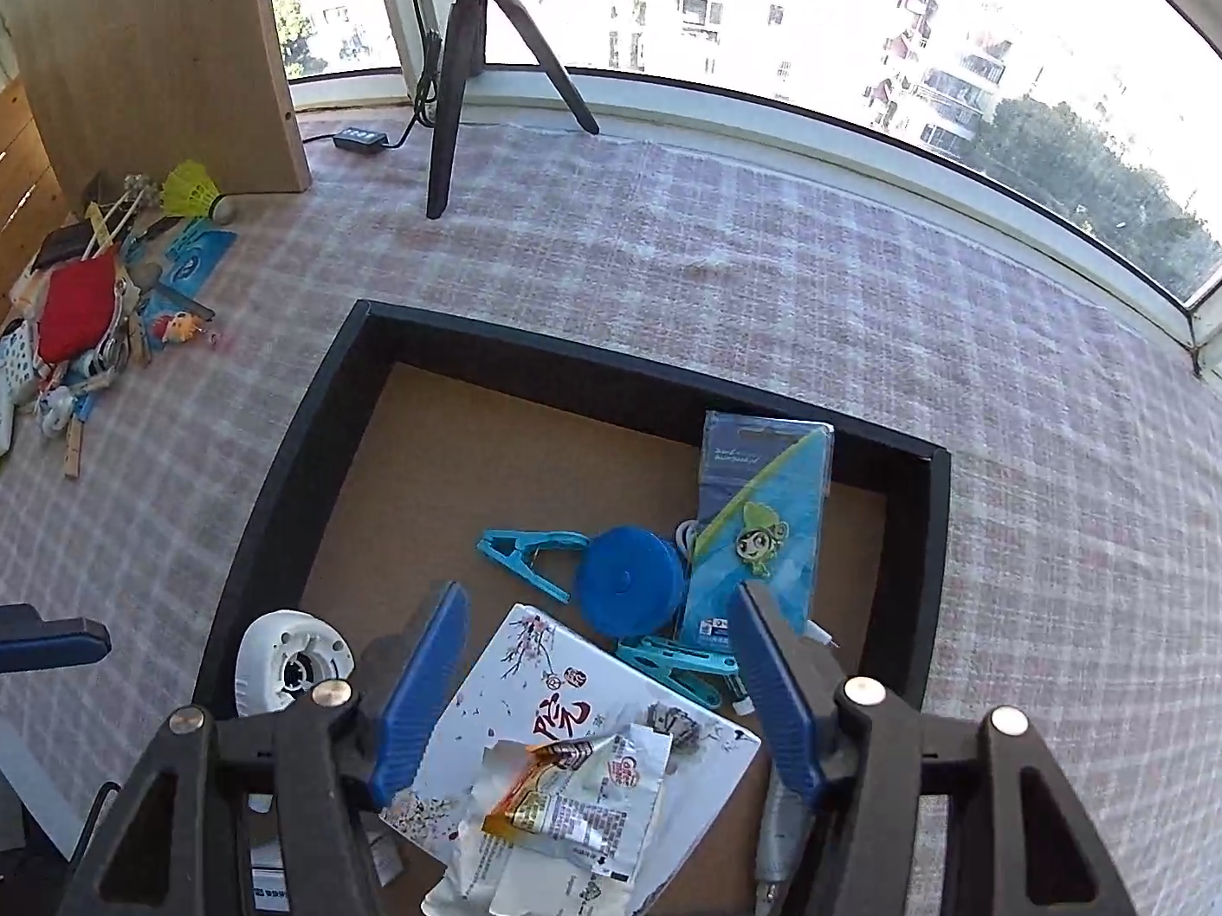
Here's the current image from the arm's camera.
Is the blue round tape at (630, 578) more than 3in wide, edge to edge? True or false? false
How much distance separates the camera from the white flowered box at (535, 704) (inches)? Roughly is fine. Maybe 8in.
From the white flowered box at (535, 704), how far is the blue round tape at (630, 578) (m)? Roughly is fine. Roughly 0.07m in a straight line.
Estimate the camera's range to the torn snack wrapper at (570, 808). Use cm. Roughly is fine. Depth: 16cm.
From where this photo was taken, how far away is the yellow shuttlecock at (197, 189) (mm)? Maybe 330mm.
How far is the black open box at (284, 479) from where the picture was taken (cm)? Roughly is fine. Approximately 22cm.
